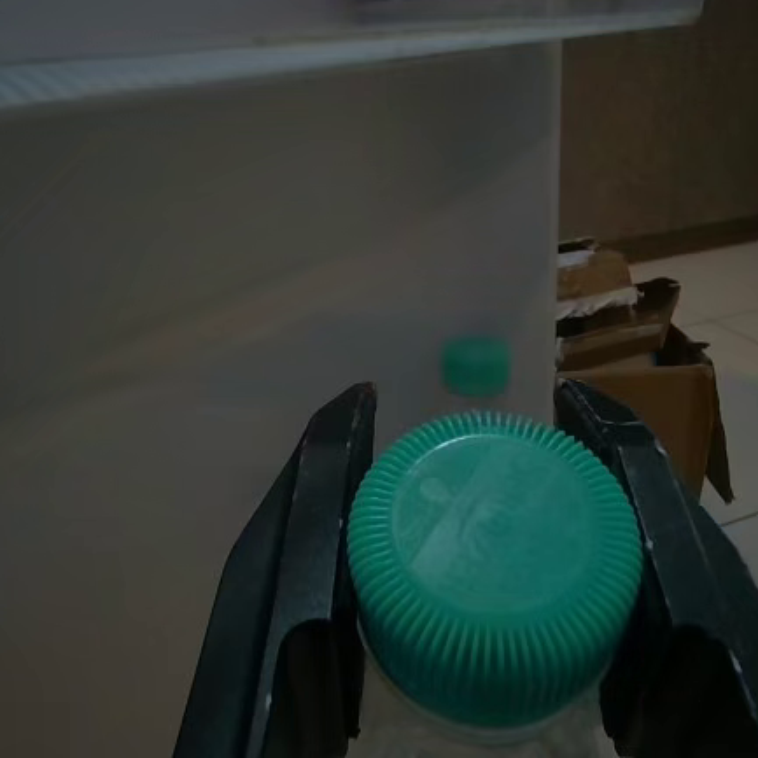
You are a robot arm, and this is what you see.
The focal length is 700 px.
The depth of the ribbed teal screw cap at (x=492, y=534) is 0.069 m.
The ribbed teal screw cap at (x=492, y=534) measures 0.028 m across.
